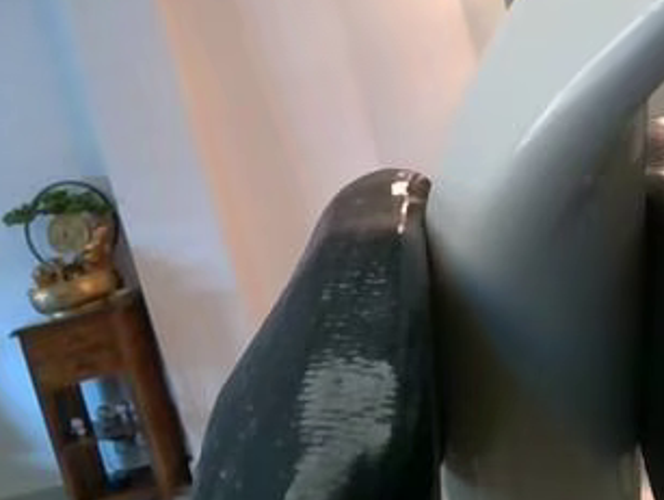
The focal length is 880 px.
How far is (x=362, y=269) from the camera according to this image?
70 mm

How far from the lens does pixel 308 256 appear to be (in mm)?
79

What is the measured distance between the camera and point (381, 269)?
0.230 ft

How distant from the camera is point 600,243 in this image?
0.225 ft

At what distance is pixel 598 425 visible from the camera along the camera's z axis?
0.079 m

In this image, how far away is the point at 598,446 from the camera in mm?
81

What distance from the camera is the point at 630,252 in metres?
0.071

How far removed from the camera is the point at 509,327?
0.239 feet
